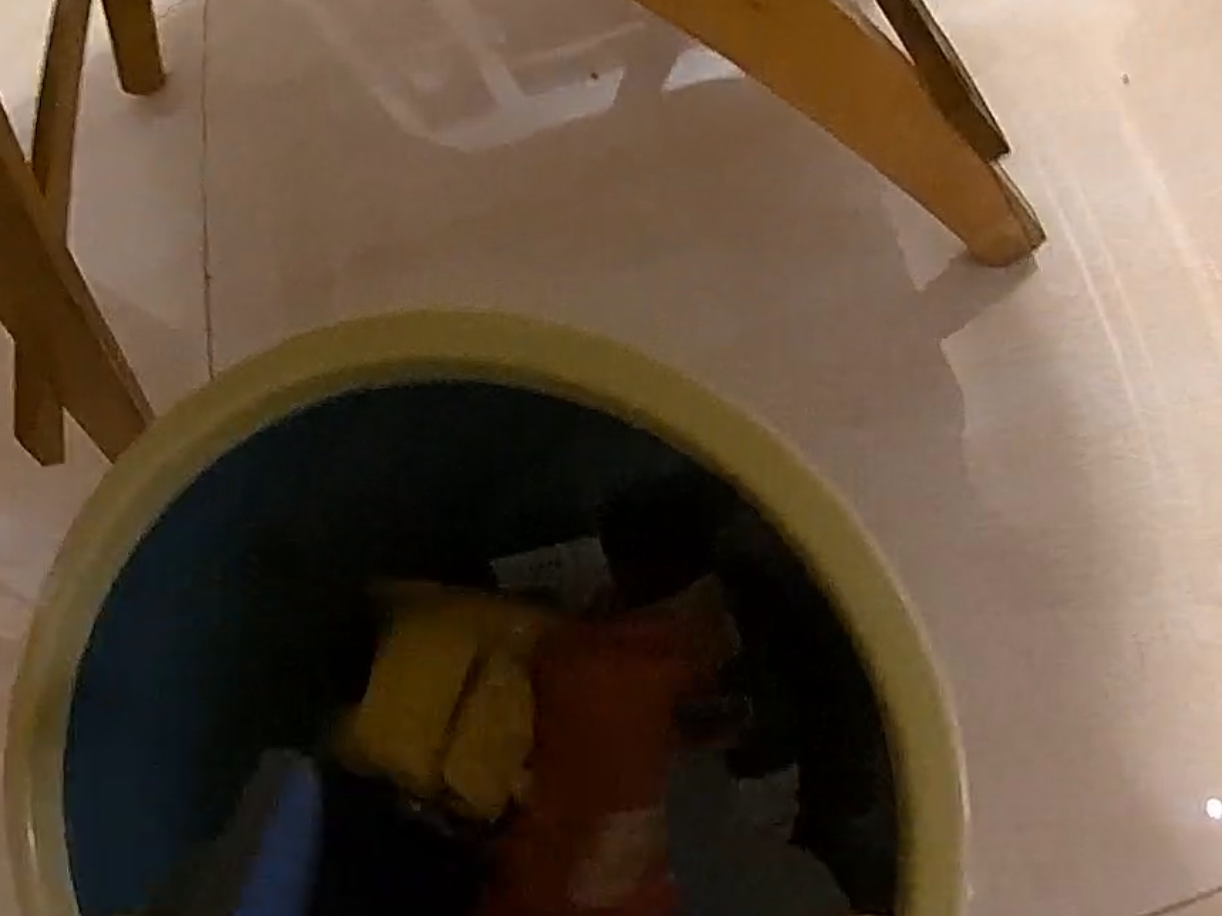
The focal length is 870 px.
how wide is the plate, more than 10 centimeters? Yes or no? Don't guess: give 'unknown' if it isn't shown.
unknown

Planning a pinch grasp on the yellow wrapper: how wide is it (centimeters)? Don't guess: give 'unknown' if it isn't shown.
5.9 centimeters.

